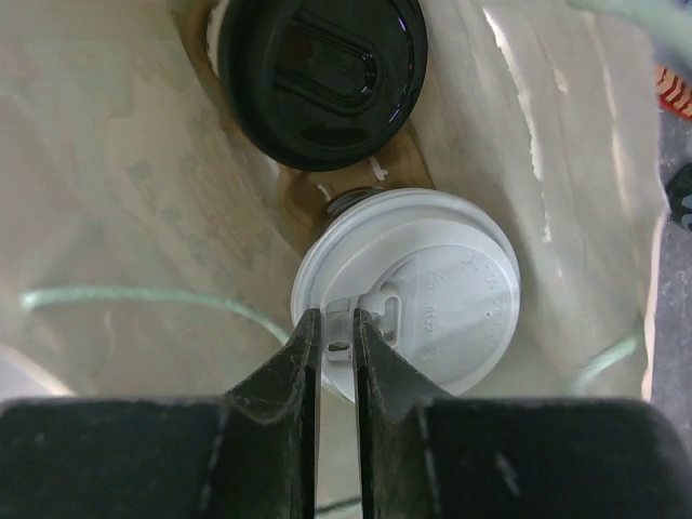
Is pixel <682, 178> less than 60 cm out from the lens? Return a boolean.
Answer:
true
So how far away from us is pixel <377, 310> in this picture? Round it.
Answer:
about 15 cm
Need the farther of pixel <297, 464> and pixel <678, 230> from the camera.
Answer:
pixel <678, 230>
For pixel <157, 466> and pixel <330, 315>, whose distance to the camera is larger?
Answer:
pixel <330, 315>
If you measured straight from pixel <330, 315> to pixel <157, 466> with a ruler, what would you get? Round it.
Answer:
about 12 cm
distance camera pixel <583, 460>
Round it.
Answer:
about 3 cm
